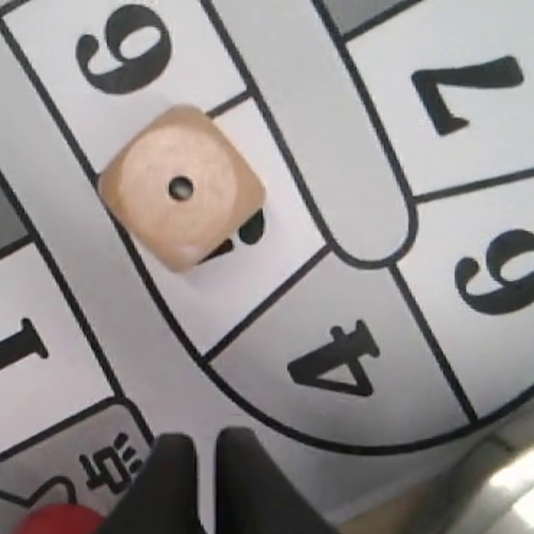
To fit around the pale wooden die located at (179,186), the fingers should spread 1 inch.
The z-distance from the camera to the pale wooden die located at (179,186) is 6 inches.
